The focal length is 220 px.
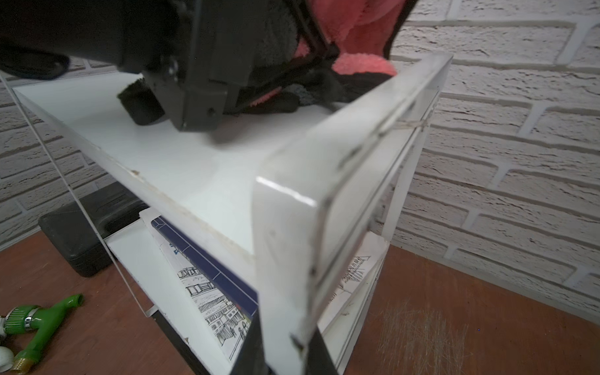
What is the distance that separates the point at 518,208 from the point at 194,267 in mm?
530

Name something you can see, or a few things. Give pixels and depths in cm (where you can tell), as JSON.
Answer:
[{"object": "printed booklet", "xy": [212, 282]}, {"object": "green tap fitting", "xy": [48, 312], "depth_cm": 35.0}]

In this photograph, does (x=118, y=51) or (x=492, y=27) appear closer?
(x=118, y=51)

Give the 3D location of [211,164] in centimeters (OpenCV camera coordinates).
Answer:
(-3.8, -0.9, 9.1)

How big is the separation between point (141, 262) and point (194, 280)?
85 millimetres

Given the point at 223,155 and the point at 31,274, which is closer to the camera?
the point at 223,155

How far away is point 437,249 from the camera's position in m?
0.510

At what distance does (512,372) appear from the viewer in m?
0.339

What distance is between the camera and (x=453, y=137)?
407mm

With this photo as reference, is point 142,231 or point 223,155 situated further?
point 142,231

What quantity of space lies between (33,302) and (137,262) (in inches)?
13.83

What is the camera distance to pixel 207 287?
0.225 metres

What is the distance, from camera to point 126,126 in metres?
0.117

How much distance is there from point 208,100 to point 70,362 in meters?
0.479

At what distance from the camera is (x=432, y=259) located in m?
0.527

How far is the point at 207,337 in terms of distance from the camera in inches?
7.87

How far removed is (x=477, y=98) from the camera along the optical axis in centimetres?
36.9

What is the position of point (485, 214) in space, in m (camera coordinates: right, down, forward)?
(0.348, 0.047, 0.440)
